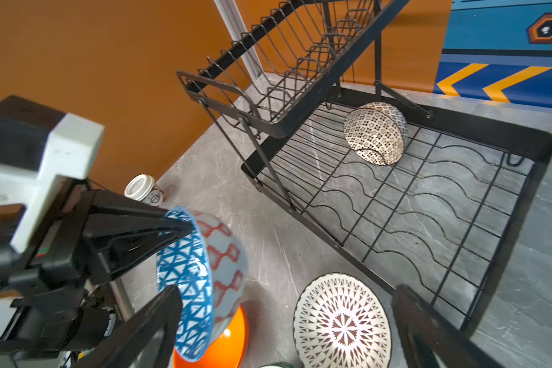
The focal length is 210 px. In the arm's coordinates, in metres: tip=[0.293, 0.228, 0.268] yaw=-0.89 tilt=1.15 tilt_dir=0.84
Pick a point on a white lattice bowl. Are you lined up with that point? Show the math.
White lattice bowl: at (341, 327)
Going straight down, the gripper lands at: (347, 329)
Offset right in the picture ≈ -0.007 m
Offset up in the picture ≈ 0.003 m
Picture right, in the arm's axes = (cos(yaw), sin(yaw)) = (cos(-0.89), sin(-0.89)) = (0.629, -0.777)
Picture up, in the arm's axes = (-sin(yaw), cos(yaw)) = (0.777, 0.629)
Move = offset right × picture right + offset up × picture up = -0.007 × (0.629, -0.777) + 0.003 × (0.777, 0.629) = (-0.002, 0.007) m
Target = tip + move = (0.293, 0.228) + (-0.002, 0.007) = (0.291, 0.235) m
Length of the move = √((-0.002)² + 0.007²) = 0.007 m
Lined up (within 0.02 m)? 0.007 < 0.02, so yes
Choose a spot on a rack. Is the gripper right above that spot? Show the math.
Rack: at (424, 218)
Going straight down, the gripper lands at: (347, 329)
Offset right in the picture ≈ 0.142 m
Offset up in the picture ≈ 0.132 m
Picture right, in the arm's axes = (cos(yaw), sin(yaw)) = (cos(-0.89), sin(-0.89)) = (0.629, -0.777)
Picture up, in the arm's axes = (-sin(yaw), cos(yaw)) = (0.777, 0.629)
Move = offset right × picture right + offset up × picture up = 0.142 × (0.629, -0.777) + 0.132 × (0.777, 0.629) = (0.192, -0.027) m
Target = tip + move = (0.293, 0.228) + (0.192, -0.027) = (0.485, 0.201) m
Length of the move = √(0.192² + (-0.027)²) = 0.194 m
Lined up (within 0.02 m)? 0.194 ≥ 0.02, so no
